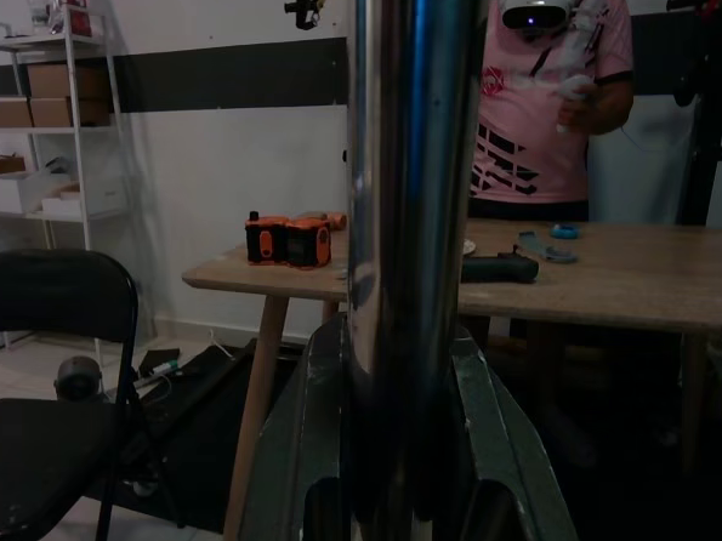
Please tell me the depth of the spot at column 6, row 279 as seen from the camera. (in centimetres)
Around 91.8 centimetres
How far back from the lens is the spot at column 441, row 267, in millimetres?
Around 65 millimetres
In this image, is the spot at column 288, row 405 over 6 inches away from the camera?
No
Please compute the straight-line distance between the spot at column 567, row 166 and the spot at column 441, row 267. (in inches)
Around 46.6 inches
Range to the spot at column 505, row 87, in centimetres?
Around 110.4 centimetres
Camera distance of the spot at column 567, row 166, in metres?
Around 1.124 metres
